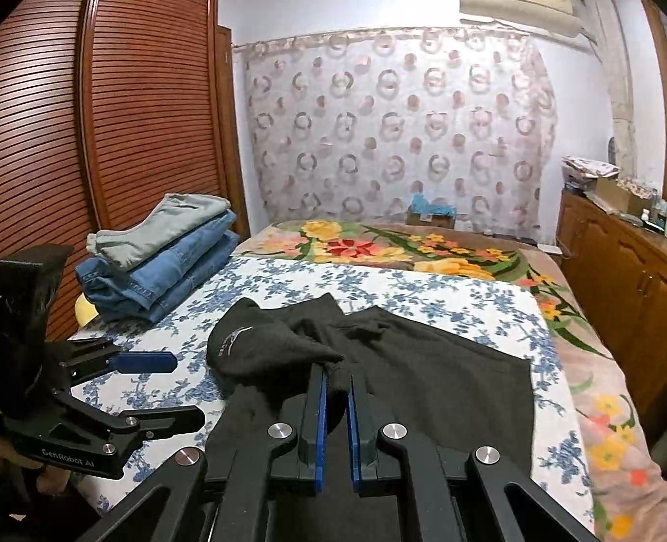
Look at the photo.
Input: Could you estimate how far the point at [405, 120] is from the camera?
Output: 1952 mm.
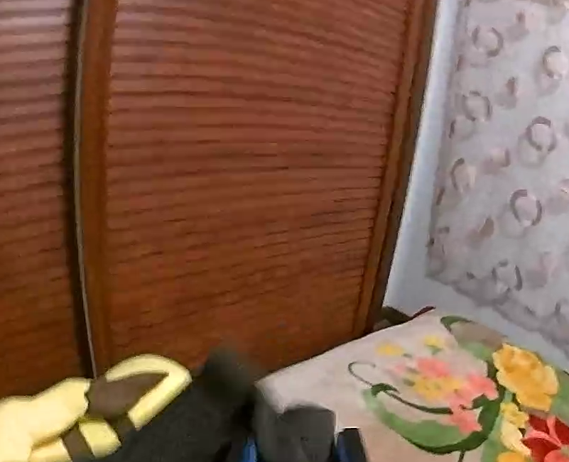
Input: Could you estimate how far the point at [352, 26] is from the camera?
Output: 1045 mm.
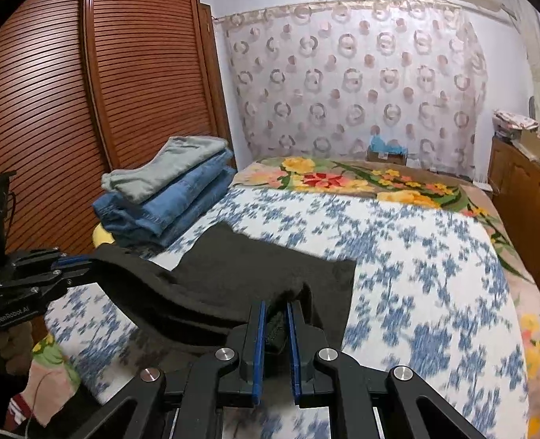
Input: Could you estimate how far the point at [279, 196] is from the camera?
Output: 501 mm.
